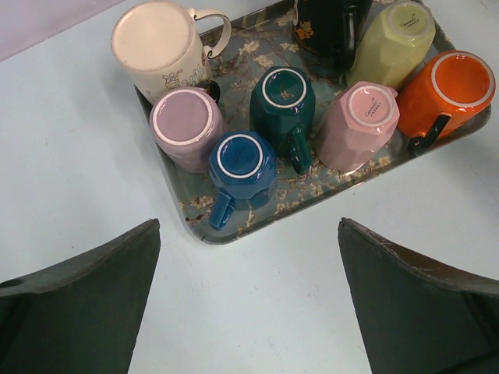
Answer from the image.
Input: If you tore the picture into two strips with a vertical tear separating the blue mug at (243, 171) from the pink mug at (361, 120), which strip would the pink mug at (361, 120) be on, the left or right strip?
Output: right
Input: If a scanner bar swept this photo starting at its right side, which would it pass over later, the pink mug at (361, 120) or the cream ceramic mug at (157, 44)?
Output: the cream ceramic mug
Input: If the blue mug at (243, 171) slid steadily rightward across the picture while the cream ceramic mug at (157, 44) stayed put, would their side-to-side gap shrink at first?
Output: no
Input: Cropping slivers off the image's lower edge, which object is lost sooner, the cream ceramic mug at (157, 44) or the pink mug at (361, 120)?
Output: the pink mug
